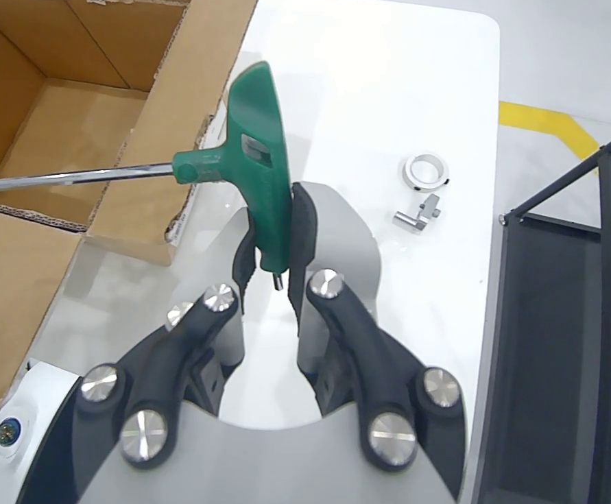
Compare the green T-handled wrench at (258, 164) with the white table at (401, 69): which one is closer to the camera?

green T-handled wrench

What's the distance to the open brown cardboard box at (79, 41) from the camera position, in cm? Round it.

33

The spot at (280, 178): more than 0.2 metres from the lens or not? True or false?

false

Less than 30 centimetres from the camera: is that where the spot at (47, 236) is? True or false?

true

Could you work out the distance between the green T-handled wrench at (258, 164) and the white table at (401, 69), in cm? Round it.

41

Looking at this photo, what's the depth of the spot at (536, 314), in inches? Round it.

36

